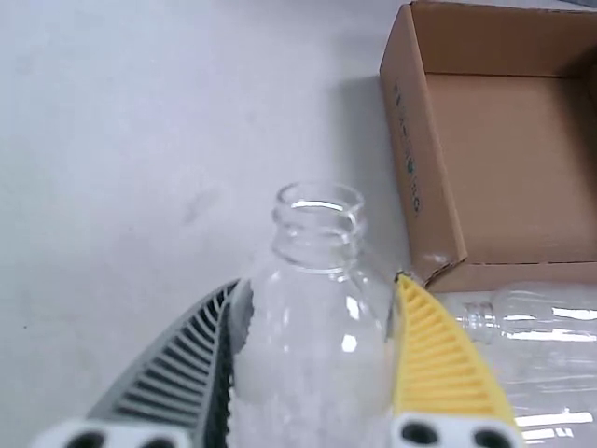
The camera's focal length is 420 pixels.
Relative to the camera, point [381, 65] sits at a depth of 302 millimetres.
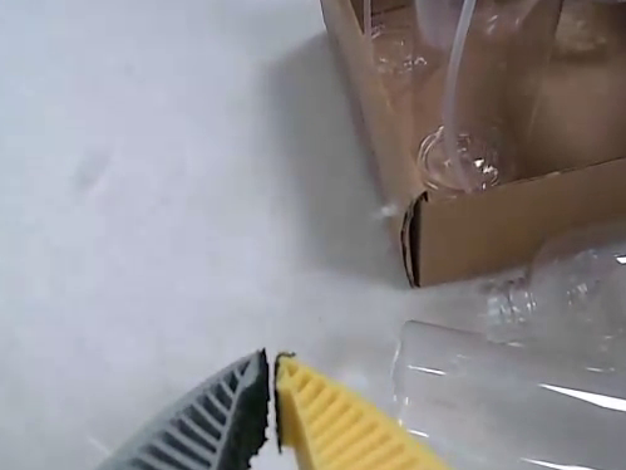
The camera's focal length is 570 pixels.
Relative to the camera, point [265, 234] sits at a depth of 266 millimetres.
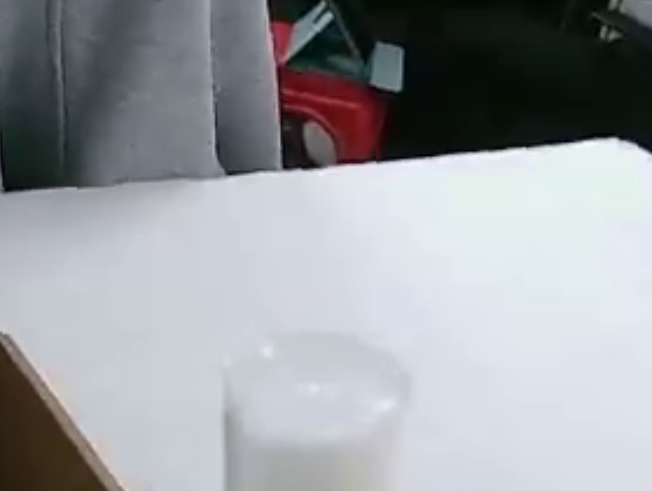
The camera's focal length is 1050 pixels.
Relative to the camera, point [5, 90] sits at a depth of 506 millimetres.
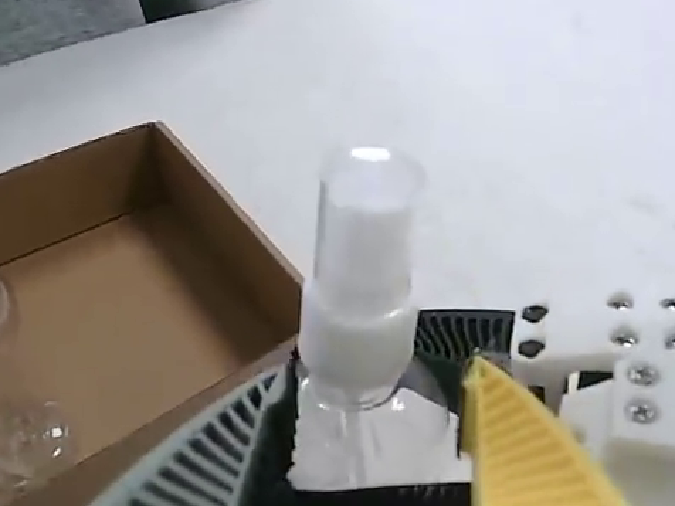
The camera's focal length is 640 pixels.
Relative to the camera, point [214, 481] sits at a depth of 95 millimetres.
